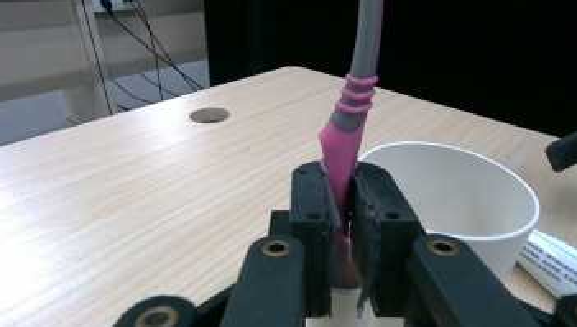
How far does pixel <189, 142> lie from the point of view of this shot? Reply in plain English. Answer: I'd estimate 39.0cm.
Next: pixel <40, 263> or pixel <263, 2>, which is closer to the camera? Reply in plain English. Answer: Pixel <40, 263> is the nearer one.
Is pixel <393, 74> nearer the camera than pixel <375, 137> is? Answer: No
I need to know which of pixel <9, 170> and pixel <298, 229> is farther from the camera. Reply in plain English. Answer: It would be pixel <9, 170>.
